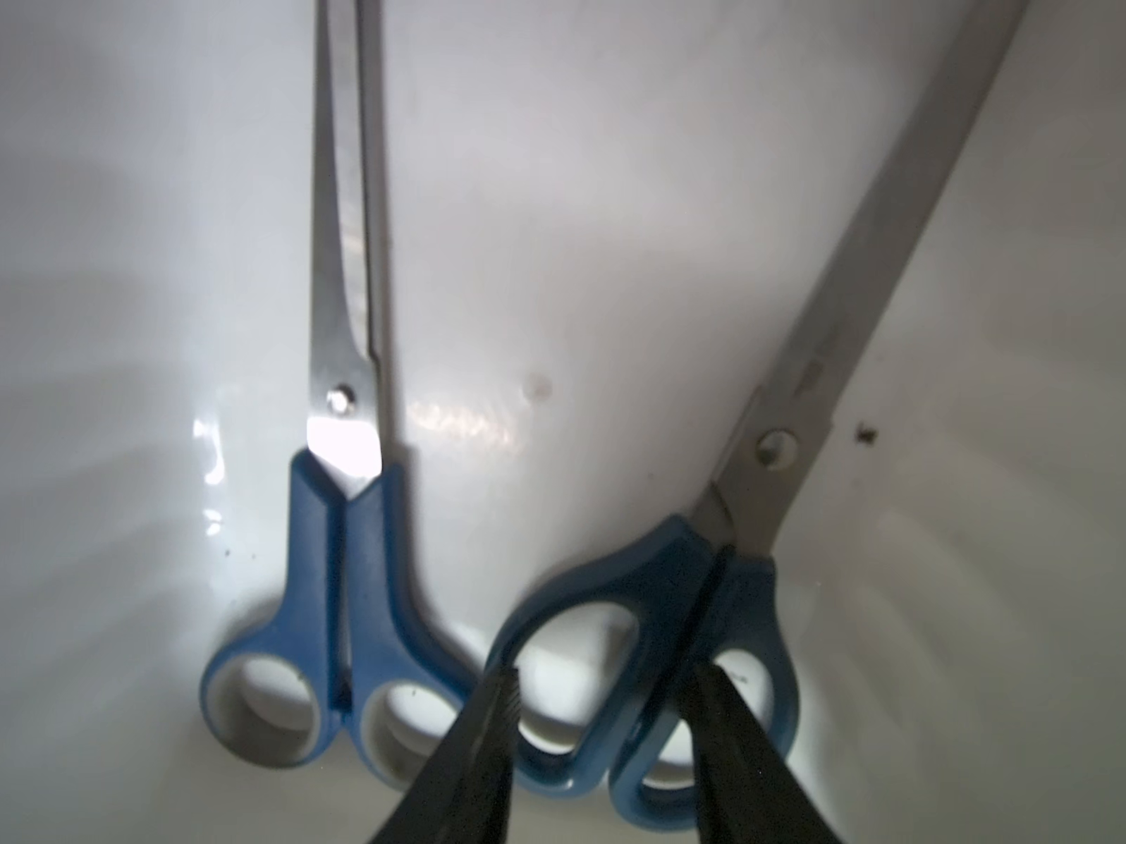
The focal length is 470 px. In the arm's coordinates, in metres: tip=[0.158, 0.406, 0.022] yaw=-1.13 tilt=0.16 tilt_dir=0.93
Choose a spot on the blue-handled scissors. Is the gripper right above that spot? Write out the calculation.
Blue-handled scissors: pixel (350, 636)
Spot straight below the gripper: (601, 647)
Offset right in the image ≈ -0.054 m
Offset up in the image ≈ 0.005 m
Image right, in the arm's axes = (cos(yaw), sin(yaw)) = (cos(-1.13), sin(-1.13)) = (0.427, -0.904)
Image up, in the arm's axes = (-sin(yaw), cos(yaw)) = (0.904, 0.427)
Move = offset right × image right + offset up × image up = -0.054 × (0.427, -0.904) + 0.005 × (0.904, 0.427) = (-0.019, 0.051) m
New position = tip + move = (0.158, 0.406) + (-0.019, 0.051) = (0.139, 0.457) m
Distance to move = √((-0.019)² + 0.051²) = 0.054 m
Lined up (within 0.02 m)? 0.054 ≥ 0.02, so no
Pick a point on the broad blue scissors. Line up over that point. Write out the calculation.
Broad blue scissors: pixel (693, 577)
Spot straight below the gripper: (601, 647)
Offset right in the image ≈ 0.018 m
Offset up in the image ≈ 0.022 m
Image right, in the arm's axes = (cos(yaw), sin(yaw)) = (cos(-1.13), sin(-1.13)) = (0.427, -0.904)
Image up, in the arm's axes = (-sin(yaw), cos(yaw)) = (0.904, 0.427)
Move = offset right × image right + offset up × image up = 0.018 × (0.427, -0.904) + 0.022 × (0.904, 0.427) = (0.028, -0.007) m
New position = tip + move = (0.158, 0.406) + (0.028, -0.007) = (0.186, 0.399) m
Distance to move = √(0.028² + (-0.007)²) = 0.029 m
Already lined up (within 0.02 m)? 0.029 ≥ 0.02, so no
